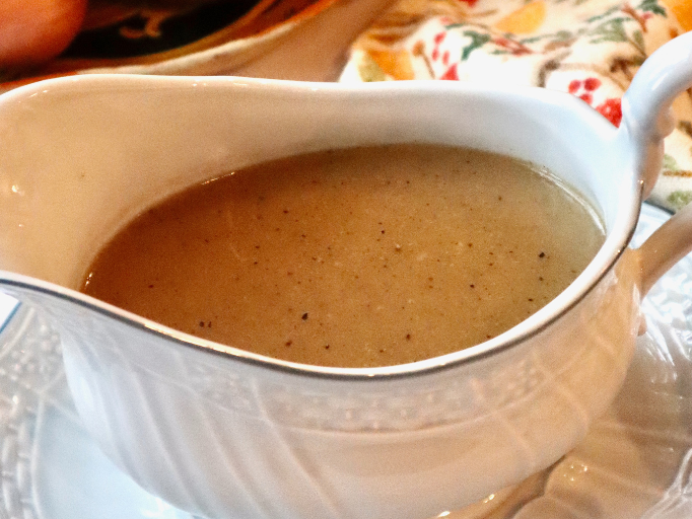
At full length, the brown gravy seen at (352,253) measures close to 5 inches.
